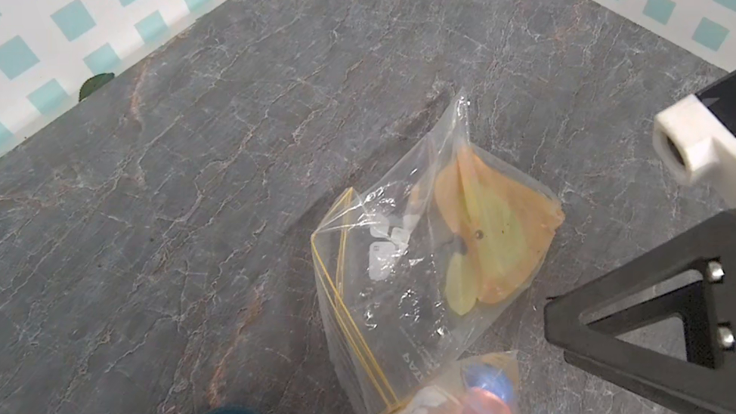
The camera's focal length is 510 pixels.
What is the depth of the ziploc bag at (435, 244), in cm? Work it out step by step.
Real span ≈ 19.4 cm
Opposite edges: (327, 335), (522, 173)
Span in pixels = √((522 − 327)² + (335 − 173)²) = 254 px
Depth = focal length × real span ÷ span in pixels = 510 × 19.4 ÷ 254 = 39.0 cm
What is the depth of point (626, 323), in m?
0.201
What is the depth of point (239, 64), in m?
0.509
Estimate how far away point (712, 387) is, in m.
0.172
